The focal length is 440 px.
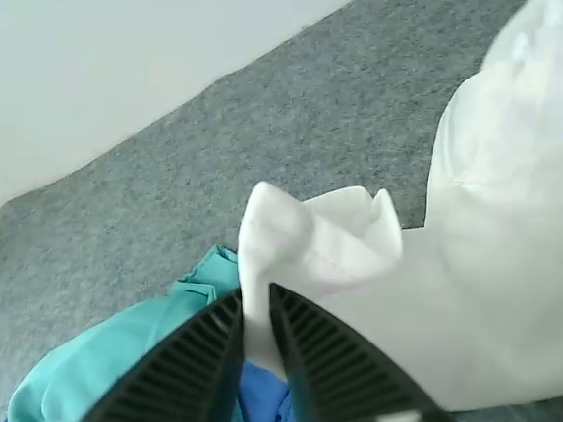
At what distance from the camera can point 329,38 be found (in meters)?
0.45

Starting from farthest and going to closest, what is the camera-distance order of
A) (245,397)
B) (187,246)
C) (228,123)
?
(228,123), (187,246), (245,397)

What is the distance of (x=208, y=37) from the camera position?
1.541 ft

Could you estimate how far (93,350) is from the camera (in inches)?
12.44

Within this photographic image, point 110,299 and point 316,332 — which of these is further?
point 110,299

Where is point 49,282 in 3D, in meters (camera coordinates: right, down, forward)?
(-0.246, 0.076, 0.476)

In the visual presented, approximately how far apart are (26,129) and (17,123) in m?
0.01

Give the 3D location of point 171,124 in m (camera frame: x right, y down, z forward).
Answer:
(-0.127, -0.100, 0.515)

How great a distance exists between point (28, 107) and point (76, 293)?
0.22m

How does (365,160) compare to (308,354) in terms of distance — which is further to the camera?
(365,160)

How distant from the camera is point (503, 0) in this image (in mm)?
368

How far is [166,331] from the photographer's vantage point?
0.30 metres

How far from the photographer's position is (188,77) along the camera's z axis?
19.66 inches

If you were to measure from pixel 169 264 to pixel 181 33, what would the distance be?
9.37 inches

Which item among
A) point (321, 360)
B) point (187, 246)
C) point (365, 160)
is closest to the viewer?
point (321, 360)

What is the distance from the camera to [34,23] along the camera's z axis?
17.05 inches

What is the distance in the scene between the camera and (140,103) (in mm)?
514

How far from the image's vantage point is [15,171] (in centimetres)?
55.6

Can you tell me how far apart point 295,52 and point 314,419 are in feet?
1.44

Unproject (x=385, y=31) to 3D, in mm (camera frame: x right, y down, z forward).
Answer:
(98, -168, 419)

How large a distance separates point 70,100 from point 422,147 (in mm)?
384

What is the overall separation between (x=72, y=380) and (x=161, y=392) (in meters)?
0.26

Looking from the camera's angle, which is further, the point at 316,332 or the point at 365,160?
the point at 365,160
